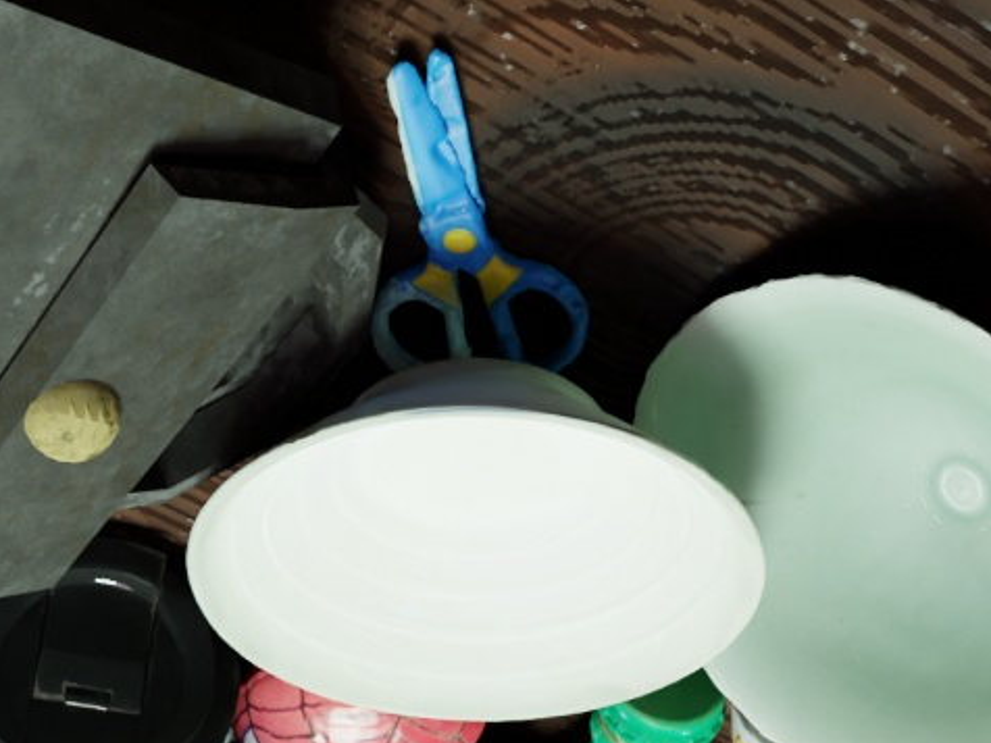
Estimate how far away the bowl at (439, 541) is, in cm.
60.3
